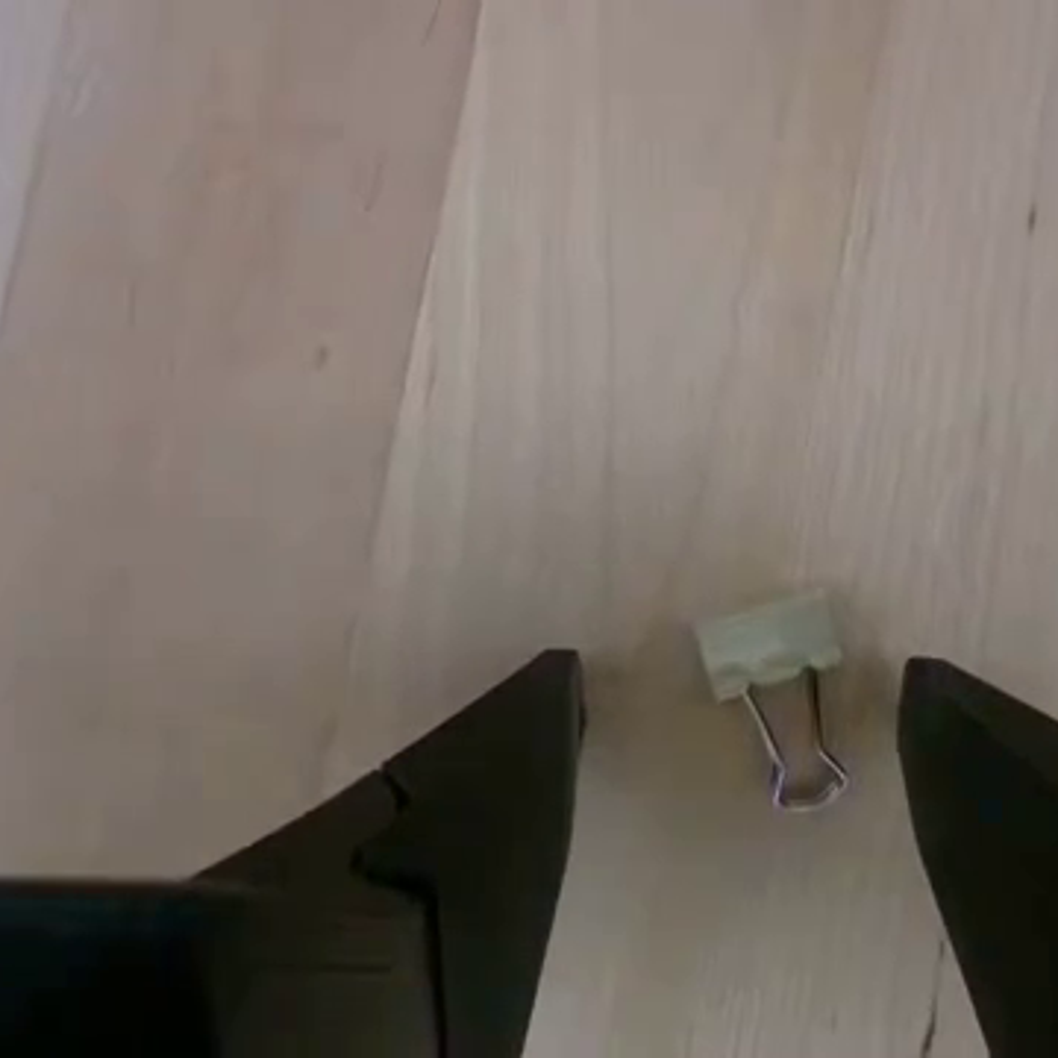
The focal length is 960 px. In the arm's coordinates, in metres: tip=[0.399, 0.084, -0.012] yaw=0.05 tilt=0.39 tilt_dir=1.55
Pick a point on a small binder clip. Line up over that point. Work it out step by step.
Small binder clip: at (765, 648)
Spot straight below the gripper: (722, 704)
Offset right in the picture ≈ 0.004 m
Offset up in the picture ≈ 0.007 m
Picture right, in the arm's axes = (cos(yaw), sin(yaw)) = (cos(0.05), sin(0.05)) = (0.999, 0.050)
Picture up, in the arm's axes = (-sin(yaw), cos(yaw)) = (-0.050, 0.999)
Move = offset right × picture right + offset up × picture up = 0.004 × (0.999, 0.050) + 0.007 × (-0.050, 0.999) = (0.004, 0.007) m
Target = tip + move = (0.399, 0.084) + (0.004, 0.007) = (0.403, 0.091) m
Distance to move = √(0.004² + 0.007²) = 0.008 m
Lined up already (within 0.02 m)? 0.008 < 0.02, so yes
